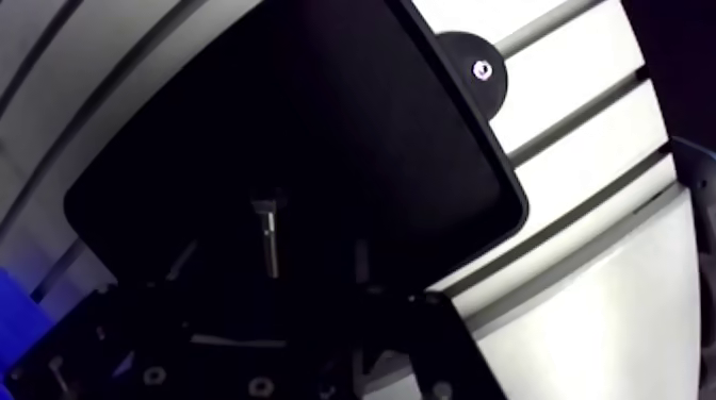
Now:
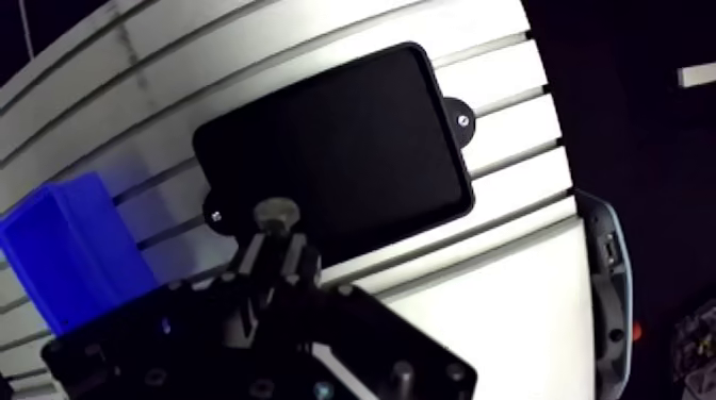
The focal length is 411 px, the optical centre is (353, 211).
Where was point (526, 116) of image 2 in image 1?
[583, 41]
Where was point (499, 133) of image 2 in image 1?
[545, 79]
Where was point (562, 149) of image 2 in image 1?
[647, 85]
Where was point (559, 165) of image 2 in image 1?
[647, 111]
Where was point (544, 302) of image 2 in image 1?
[641, 312]
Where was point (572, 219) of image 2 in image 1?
[672, 191]
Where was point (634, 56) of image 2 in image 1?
out of view
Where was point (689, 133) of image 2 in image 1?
out of view
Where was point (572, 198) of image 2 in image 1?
[669, 158]
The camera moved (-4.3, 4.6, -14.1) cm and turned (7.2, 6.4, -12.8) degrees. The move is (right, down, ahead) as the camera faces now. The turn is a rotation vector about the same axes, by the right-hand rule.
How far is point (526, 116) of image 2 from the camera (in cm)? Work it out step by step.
In image 1: (583, 41)
Lens distortion: too large to triangulate
Estimated depth ≈ 32.6 cm
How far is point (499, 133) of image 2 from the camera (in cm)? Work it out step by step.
In image 1: (545, 79)
Lens distortion: too large to triangulate
Estimated depth ≈ 33.1 cm
